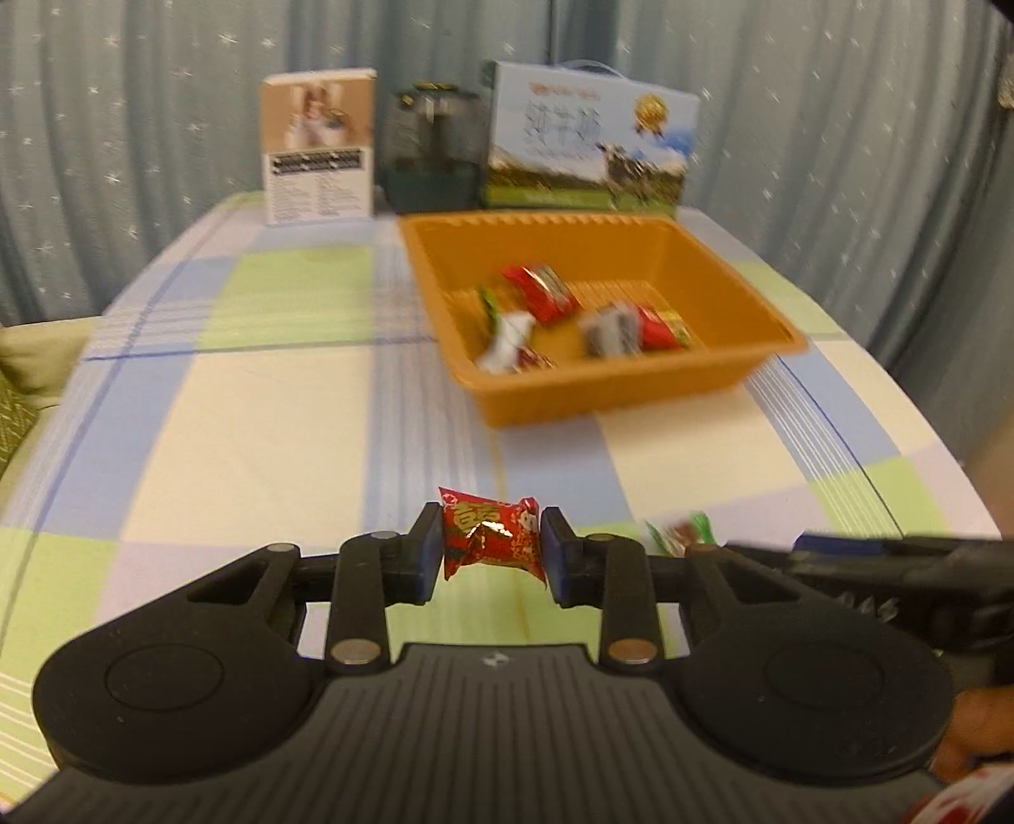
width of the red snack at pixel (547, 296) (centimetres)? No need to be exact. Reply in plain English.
The red snack at pixel (547, 296) measures 3cm across.

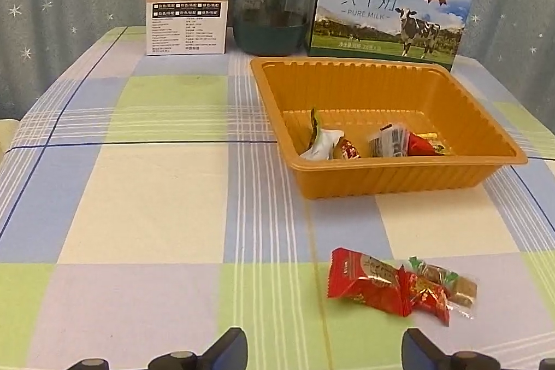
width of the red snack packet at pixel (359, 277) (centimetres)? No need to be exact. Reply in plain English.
The red snack packet at pixel (359, 277) measures 3cm across.

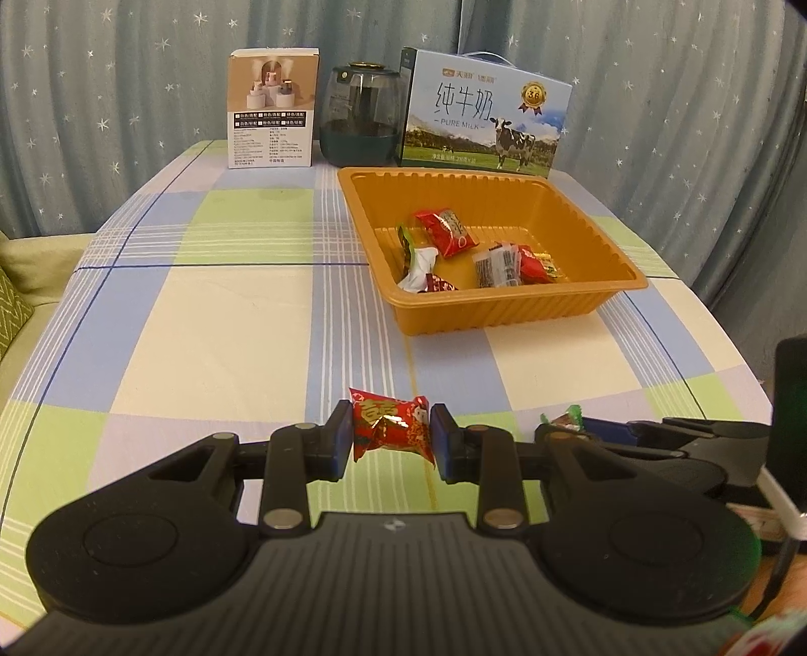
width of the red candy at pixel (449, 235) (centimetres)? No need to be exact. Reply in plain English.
The red candy at pixel (449, 235) measures 4cm across.

